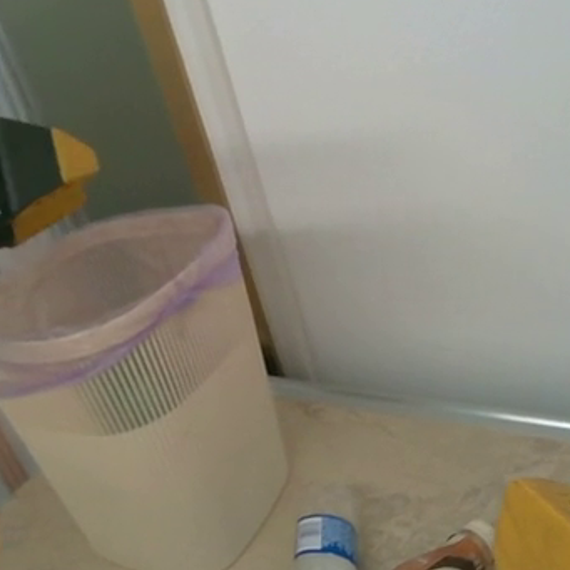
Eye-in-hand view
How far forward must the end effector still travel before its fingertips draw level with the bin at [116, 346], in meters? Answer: Around 0.363 meters forward.
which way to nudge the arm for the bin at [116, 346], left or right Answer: Confirmed: left.
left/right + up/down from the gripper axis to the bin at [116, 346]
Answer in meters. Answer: Go 0.102 meters left and 0.211 meters down.
